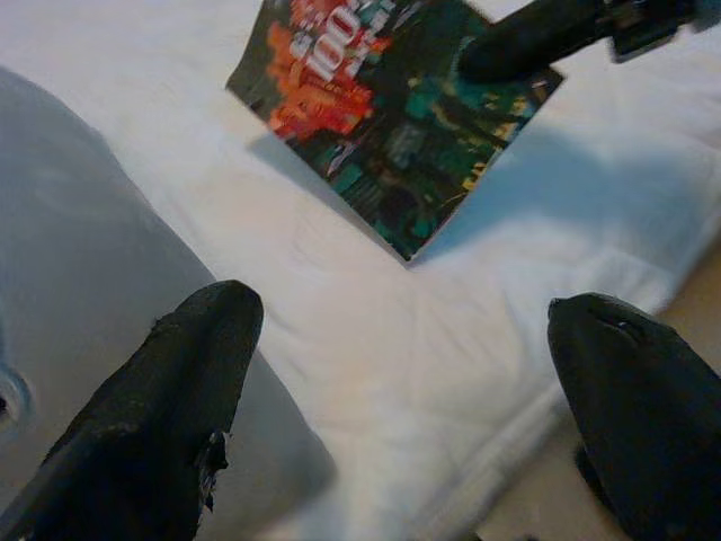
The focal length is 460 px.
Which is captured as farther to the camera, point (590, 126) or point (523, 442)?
point (590, 126)

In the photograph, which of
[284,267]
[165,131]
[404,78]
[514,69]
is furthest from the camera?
[165,131]

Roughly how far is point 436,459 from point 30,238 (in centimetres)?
23.4

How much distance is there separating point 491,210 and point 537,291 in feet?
0.219

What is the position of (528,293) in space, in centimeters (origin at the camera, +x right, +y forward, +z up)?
(11.0, 31.2, -1.4)

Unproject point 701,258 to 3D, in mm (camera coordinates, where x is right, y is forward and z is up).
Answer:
(271, 372, 11)

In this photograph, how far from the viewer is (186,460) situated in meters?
0.068

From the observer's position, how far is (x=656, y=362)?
7.0 cm

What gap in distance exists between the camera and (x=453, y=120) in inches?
10.75

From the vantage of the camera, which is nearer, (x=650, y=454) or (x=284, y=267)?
(x=650, y=454)

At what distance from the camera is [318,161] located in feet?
1.081

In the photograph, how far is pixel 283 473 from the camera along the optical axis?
23.0 cm

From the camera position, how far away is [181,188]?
0.384 metres

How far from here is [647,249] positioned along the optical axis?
0.350 m

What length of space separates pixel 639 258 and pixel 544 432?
0.148 metres

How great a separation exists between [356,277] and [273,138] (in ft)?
0.541

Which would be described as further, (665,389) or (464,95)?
(464,95)

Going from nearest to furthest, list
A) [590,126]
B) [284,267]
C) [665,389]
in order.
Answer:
[665,389] → [284,267] → [590,126]

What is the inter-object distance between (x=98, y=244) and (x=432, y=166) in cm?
18.8

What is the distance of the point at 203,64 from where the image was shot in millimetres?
485

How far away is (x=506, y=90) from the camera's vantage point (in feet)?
0.836

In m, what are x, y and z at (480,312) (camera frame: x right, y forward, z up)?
(0.075, 0.303, -0.027)

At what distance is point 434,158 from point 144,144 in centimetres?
28.6
